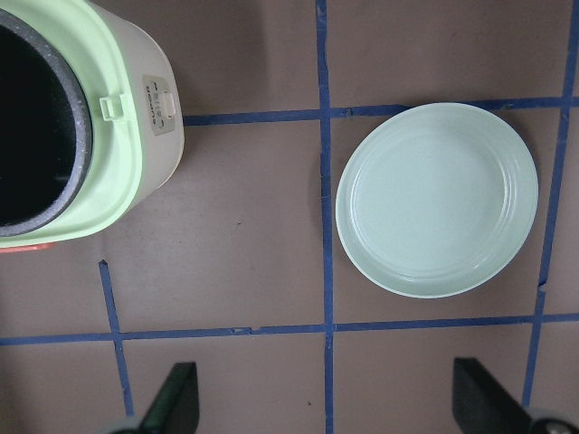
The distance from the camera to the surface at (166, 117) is 0.331 m.
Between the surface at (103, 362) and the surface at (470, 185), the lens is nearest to the surface at (470, 185).
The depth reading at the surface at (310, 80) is 0.406 m.
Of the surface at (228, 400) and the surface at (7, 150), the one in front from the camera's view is the surface at (7, 150).
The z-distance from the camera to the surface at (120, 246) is 0.453 m.
